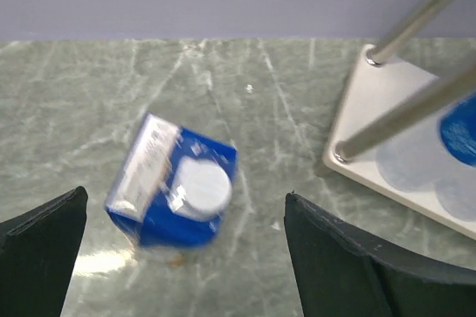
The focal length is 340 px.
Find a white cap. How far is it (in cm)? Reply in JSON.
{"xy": [204, 182], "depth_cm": 19.1}
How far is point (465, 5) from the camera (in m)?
0.532
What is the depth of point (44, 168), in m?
0.415
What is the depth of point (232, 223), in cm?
42.8
